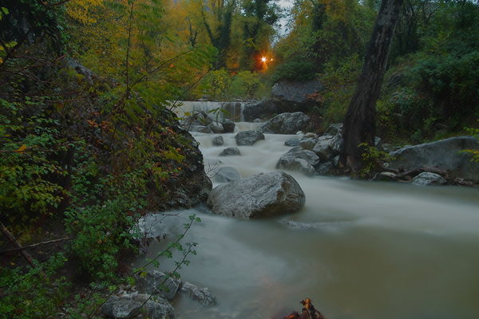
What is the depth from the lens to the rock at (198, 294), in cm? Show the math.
Edge pixels: (179, 284), (216, 301)
Actual size across the view ≈ 35.4 cm
Size in the image = √((216 − 179)² + (301 − 284)²) = 41 px
Focal length ≈ 360 px
Distance from the camera = focal length × actual size / size in the image = 360 × 35.4 / 41 = 310.8 cm
